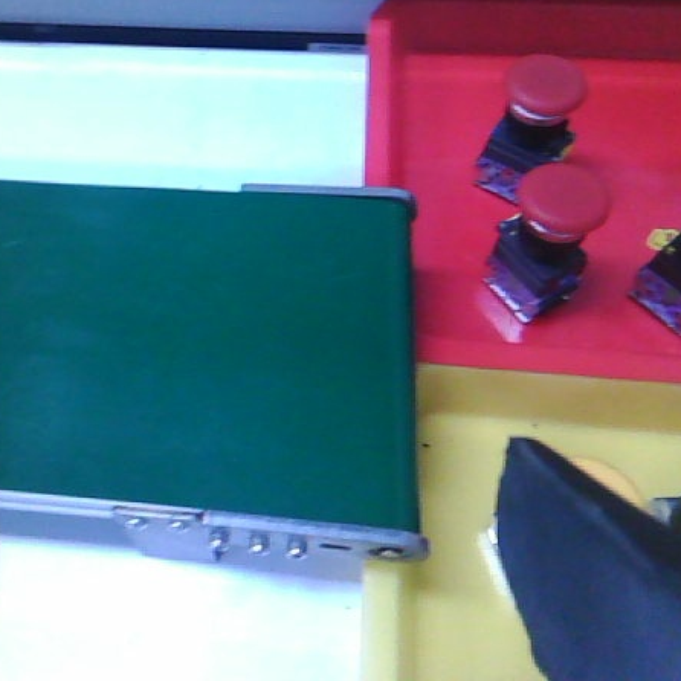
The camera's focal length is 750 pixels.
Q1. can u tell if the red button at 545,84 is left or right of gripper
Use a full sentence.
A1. Horizontally, the red button at 545,84 is offset from the gripper to the right.

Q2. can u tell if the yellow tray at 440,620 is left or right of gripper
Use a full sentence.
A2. Horizontally, the yellow tray at 440,620 is offset from the gripper to the right.

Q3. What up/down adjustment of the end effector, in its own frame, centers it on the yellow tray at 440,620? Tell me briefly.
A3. Go 6.4 inches down.

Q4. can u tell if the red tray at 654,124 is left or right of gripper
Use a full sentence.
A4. Horizontally, the red tray at 654,124 is offset from the gripper to the right.

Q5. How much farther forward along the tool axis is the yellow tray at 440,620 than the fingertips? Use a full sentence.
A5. In the gripper's forward direction, the gap from the tips to the yellow tray at 440,620 measures 5.8 inches.

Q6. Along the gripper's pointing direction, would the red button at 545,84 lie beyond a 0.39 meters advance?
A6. no

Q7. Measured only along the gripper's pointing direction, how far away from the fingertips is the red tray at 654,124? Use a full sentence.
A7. In the gripper's forward direction, the gap from the tips to the red tray at 654,124 measures 13.7 inches.

